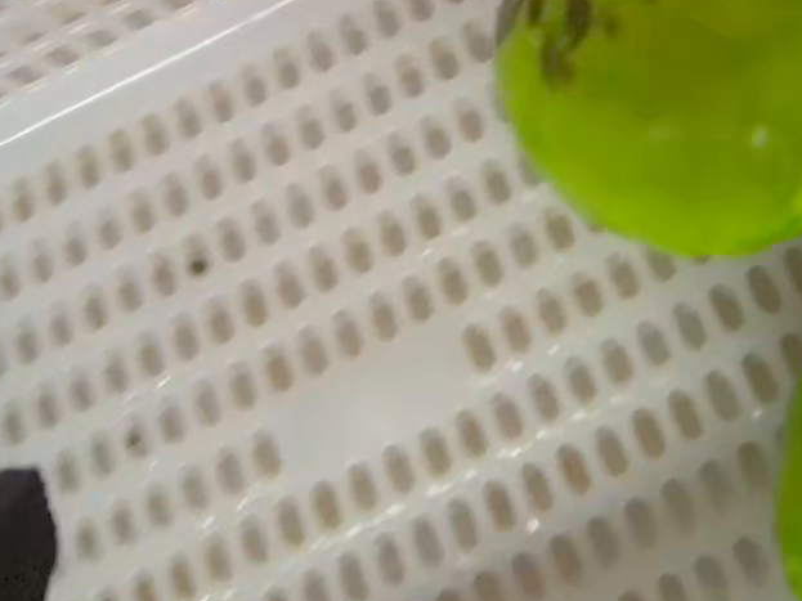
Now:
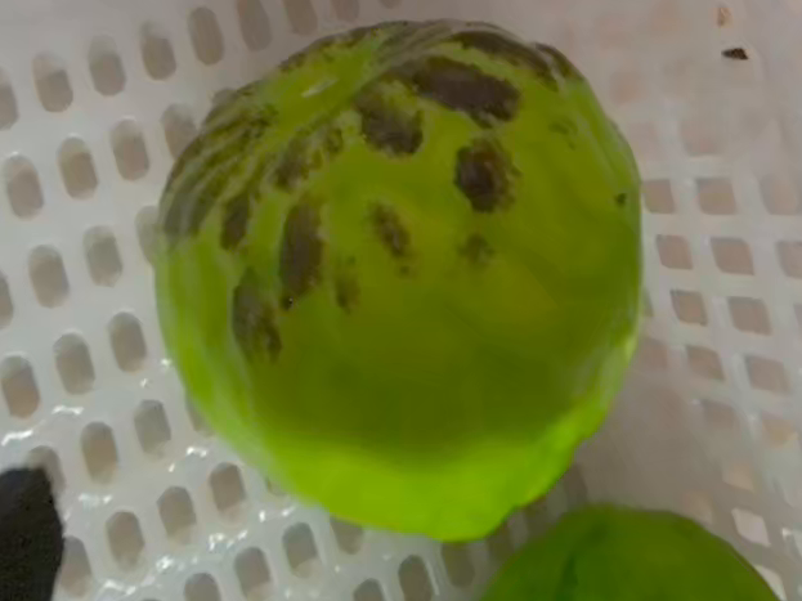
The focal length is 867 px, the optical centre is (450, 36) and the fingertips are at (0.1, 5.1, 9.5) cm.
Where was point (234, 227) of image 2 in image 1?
[534, 13]
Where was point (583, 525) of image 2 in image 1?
out of view
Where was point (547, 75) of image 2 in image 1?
out of view
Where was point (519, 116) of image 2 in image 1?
out of view
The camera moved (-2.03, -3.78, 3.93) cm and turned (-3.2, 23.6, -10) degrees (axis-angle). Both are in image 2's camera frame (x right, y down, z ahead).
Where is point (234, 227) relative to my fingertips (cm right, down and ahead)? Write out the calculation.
Same point in image 1: (534, 13)
Lens distortion: small
Corrected for the turn = (534, 13) rotated by (3.2, -23.6, 10) degrees = (176, -55)
Parallax in y = -55 - 227 = -282 px
Pixels from centre = -55 - 36 = -91 px
Depth = (focal length * move down - pixels from centre * move ahead) / parallax = (867 * (-3.78) - (-91) * 3.93) / (-282) = (-3277.26 - (-357.63)) / (-282) = -2919.63 / (-282) = 10.4 cm
Right of the camera ≈ -2.6 cm
Down from the camera ≈ 2.1 cm
From the fingertips = (right, down, depth) - fingertips = (-2.6, 2.1, 10.4) - (0.1, 5.1, 9.5) = (-2.7, -3.0, 0.9) cm
Would the fingertips close on that exact spot? no
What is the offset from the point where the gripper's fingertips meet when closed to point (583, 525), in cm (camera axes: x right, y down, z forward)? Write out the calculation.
Same point in image 1: out of view, so can't triangulate
Depth ≈ 15.7 cm
Right of the camera ≈ 2.4 cm
Down from the camera ≈ 8.3 cm
From the fingertips = (right, down, depth) - fingertips = (2.4, 8.3, 15.7) - (0.1, 5.1, 9.5) = (2.3, 3.2, 6.2) cm
Would the fingertips close on that exact spot? no
